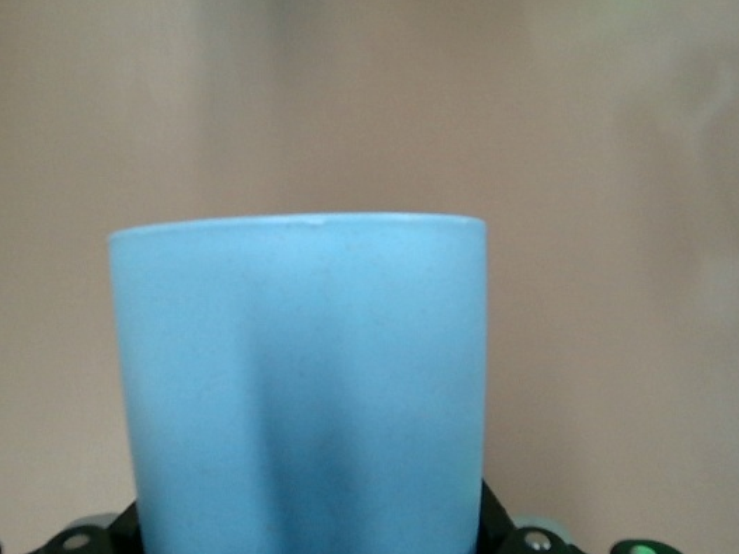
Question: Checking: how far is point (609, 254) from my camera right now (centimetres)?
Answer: 52.9

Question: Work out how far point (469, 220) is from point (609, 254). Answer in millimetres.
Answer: 484

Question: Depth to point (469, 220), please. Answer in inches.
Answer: 3.8

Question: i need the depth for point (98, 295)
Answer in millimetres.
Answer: 432

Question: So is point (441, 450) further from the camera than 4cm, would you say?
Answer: yep

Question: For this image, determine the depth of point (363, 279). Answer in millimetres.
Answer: 83

